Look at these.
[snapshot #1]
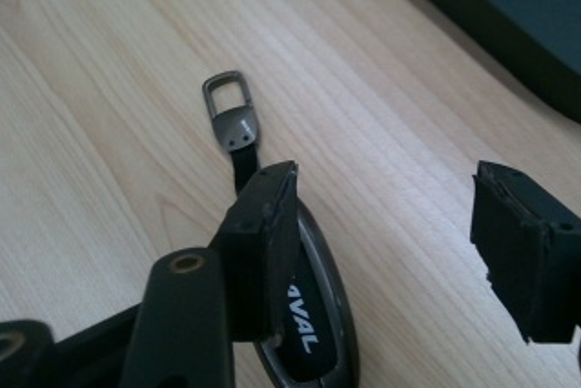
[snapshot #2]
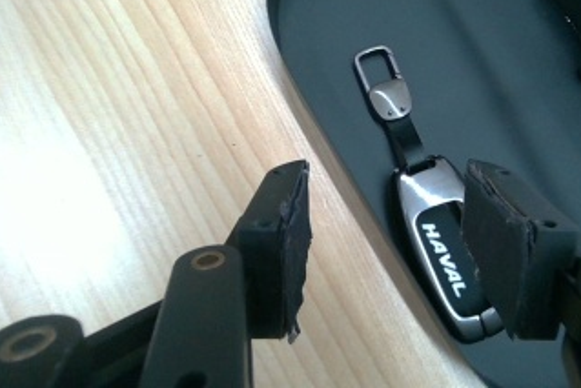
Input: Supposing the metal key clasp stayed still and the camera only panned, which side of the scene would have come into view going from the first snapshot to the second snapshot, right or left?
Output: left
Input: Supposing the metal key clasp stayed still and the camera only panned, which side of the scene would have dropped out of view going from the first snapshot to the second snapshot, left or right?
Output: right
